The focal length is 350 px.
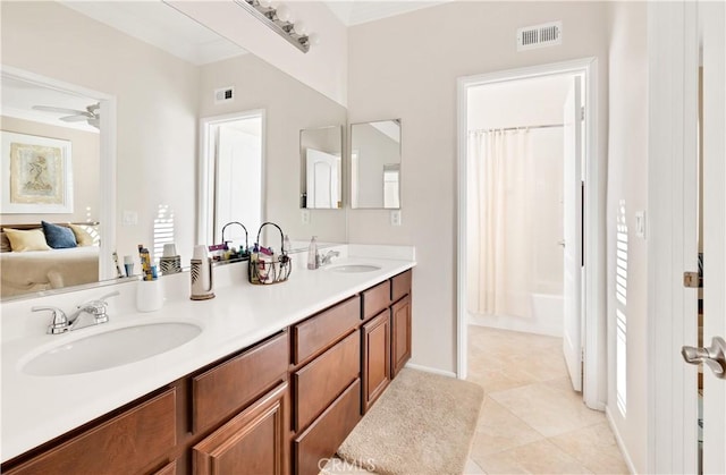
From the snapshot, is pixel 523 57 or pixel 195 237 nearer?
pixel 195 237

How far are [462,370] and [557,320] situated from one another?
161 cm

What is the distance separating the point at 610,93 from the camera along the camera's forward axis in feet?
6.38

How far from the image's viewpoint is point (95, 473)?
644mm

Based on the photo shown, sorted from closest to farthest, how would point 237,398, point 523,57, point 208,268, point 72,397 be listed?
point 72,397 → point 237,398 → point 208,268 → point 523,57

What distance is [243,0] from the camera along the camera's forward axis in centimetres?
173

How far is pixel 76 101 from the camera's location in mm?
1094

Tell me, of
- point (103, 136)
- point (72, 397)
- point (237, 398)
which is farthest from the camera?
point (103, 136)

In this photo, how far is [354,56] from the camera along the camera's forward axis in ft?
8.95

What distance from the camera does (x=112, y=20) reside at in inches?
47.0

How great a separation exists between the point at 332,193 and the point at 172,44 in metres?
1.43

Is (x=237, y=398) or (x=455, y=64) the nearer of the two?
(x=237, y=398)

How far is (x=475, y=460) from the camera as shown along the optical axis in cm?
166

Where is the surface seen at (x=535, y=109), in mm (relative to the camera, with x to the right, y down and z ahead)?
(1790, -1326, 3605)

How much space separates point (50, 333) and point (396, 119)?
7.42 feet

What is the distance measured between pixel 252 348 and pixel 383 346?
3.86 feet

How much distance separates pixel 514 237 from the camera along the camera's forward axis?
3719 millimetres

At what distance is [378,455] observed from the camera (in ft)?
5.48

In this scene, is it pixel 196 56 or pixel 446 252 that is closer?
pixel 196 56

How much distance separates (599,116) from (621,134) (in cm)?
40

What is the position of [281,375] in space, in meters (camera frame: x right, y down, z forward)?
(-0.27, 0.47, 1.18)

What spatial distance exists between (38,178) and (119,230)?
0.95 ft

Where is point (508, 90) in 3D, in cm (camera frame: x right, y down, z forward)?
(140, -142, 336)
